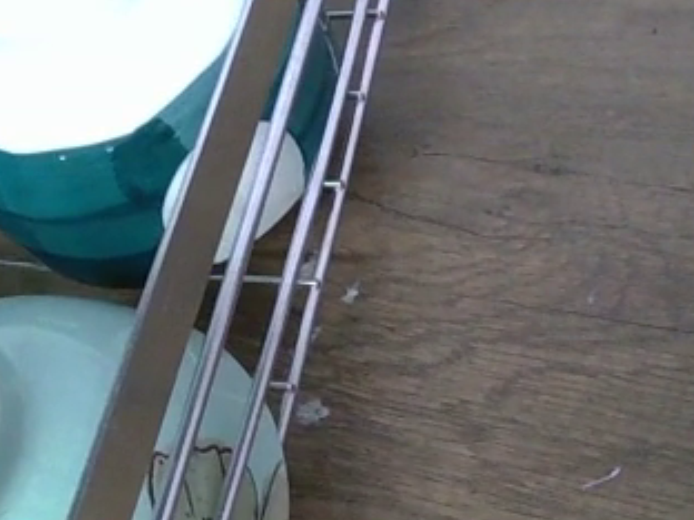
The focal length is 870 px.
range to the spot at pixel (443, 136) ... 26.9 centimeters
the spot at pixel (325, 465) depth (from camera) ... 22.8 centimeters
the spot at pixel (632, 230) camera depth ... 23.5 centimeters
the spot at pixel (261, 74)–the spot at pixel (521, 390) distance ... 11.2 centimeters
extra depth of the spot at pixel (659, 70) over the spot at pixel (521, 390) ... 3.6 centimeters
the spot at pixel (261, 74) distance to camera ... 15.5 centimeters
